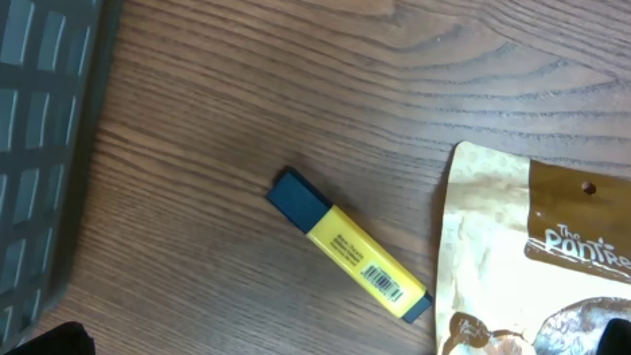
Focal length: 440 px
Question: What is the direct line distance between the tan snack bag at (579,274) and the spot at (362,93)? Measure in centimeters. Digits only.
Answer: 15.2

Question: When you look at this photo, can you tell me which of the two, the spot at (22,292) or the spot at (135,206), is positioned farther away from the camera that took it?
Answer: spot at (135,206)

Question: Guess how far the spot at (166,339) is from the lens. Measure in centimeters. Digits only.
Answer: 28.7

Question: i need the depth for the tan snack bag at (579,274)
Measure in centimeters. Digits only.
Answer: 21.8

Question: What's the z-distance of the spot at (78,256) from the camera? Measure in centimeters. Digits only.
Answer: 28.8

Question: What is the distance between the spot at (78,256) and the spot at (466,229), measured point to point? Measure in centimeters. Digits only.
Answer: 24.5

